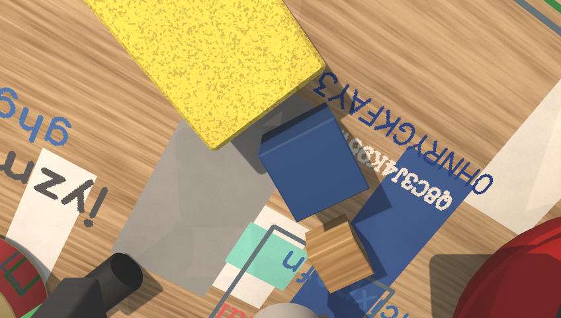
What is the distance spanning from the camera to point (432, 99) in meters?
0.187

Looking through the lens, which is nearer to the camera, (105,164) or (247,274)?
(105,164)

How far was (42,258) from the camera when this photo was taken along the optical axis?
0.220m

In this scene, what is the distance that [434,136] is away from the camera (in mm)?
194

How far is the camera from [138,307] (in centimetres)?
23.1

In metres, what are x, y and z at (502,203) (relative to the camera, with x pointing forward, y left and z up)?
(0.206, -0.125, -0.025)

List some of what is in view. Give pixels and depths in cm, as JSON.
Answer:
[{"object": "sponge", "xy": [215, 57], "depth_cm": 14.9}, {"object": "charger", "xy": [117, 279], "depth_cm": 20.0}, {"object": "block", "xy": [337, 254], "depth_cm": 18.7}, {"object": "cube", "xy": [311, 163], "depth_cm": 16.0}]

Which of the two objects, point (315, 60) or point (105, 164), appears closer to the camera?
point (315, 60)

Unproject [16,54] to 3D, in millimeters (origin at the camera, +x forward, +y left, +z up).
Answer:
(182, 131, 52)

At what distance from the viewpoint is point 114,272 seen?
20.1 centimetres

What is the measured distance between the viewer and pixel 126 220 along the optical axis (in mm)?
211

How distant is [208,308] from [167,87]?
14.7 cm

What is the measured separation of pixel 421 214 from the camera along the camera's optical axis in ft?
0.685

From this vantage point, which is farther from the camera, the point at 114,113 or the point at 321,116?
the point at 114,113

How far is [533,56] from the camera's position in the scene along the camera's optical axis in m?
0.180

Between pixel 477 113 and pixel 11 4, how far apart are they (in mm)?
236

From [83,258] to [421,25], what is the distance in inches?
8.98

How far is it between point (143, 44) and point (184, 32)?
1.7 centimetres
